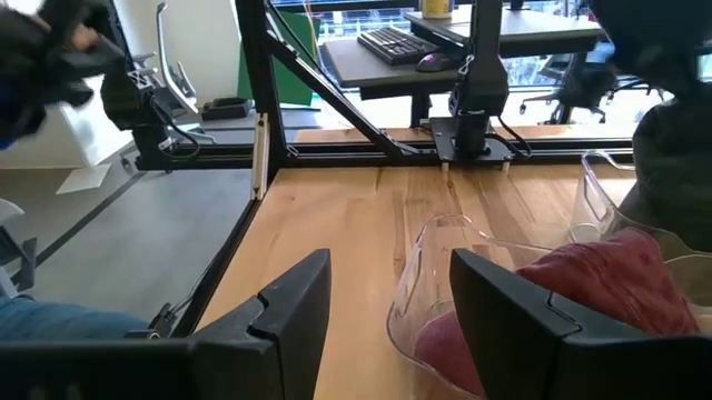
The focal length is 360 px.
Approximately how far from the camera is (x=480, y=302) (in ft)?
0.280

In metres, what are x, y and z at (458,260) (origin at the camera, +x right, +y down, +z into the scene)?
(0.027, 0.017, 0.100)

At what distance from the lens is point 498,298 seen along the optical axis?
0.251ft

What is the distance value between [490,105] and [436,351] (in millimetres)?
448

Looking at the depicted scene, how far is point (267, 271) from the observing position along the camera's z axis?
1.488ft

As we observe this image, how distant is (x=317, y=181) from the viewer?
0.649 meters

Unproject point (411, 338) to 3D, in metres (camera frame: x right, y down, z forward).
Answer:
(0.048, 0.139, 0.361)

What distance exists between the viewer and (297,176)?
2.216ft

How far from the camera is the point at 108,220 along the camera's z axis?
2189 millimetres

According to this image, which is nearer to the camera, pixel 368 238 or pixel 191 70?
pixel 368 238

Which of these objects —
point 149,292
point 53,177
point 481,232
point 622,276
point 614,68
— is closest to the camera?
point 622,276

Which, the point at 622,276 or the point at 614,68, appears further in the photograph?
the point at 614,68

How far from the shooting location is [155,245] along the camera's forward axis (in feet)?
6.396

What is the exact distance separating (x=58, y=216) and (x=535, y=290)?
2951 mm

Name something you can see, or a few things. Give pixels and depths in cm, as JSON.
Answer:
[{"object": "reddish cloth", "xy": [589, 277], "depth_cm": 25.9}]

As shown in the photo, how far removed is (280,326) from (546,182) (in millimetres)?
642

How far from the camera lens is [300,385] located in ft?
0.237

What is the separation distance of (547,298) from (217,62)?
3913mm
